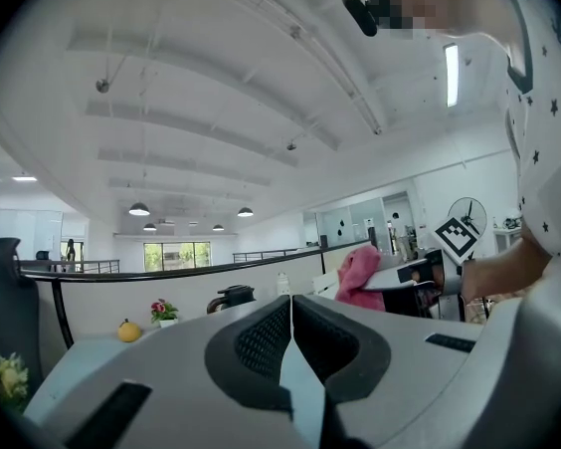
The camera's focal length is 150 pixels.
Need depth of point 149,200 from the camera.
479.7 cm
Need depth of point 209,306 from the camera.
40.2 cm
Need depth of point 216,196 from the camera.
550.2 cm
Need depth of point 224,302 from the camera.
43.2 cm
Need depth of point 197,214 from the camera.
594.8 cm
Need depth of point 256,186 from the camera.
573.3 cm
